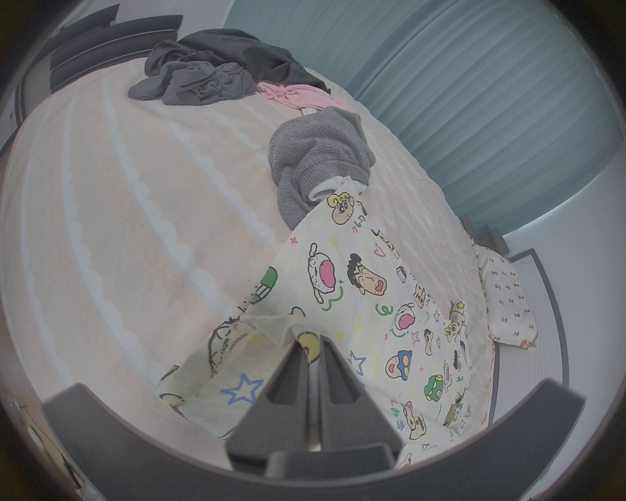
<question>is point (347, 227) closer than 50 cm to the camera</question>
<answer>yes</answer>
